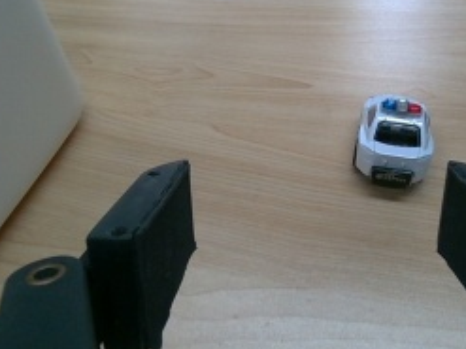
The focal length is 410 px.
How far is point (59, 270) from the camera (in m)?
0.066
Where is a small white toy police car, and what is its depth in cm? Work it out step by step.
Position in the image: (393, 151)
Endpoints: (387, 185), (403, 96)
Size in pixels = sqrt((403 - 387)^2 + (185 - 96)^2) = 90 px
Actual size ≈ 4.8 cm
Distance = focal length * actual size / size in pixels = 410 * 4.8 / 90 = 21.9 cm
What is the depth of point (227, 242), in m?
0.212
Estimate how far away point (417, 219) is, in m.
0.217
